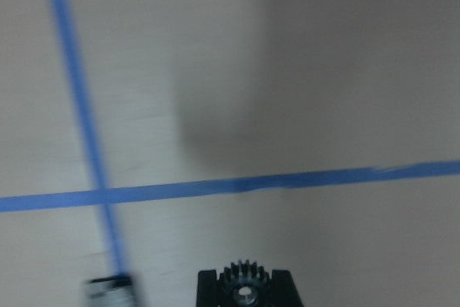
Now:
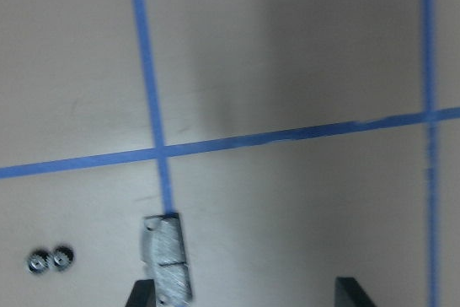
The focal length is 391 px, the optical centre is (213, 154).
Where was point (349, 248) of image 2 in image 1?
out of view
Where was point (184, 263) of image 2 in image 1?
out of view
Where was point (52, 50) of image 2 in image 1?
out of view
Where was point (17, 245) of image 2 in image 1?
out of view
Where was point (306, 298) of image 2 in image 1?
out of view
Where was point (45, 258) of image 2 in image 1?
out of view
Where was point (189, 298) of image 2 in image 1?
out of view
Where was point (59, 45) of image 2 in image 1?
out of view
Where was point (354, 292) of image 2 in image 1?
on the gripper
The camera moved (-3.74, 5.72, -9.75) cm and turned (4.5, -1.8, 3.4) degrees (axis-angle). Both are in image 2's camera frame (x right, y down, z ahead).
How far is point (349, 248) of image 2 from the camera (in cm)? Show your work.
In image 1: out of view, so can't triangulate
Depth ≈ 36.8 cm
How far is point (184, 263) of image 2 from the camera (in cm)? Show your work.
In image 1: out of view, so can't triangulate
Depth ≈ 36.3 cm
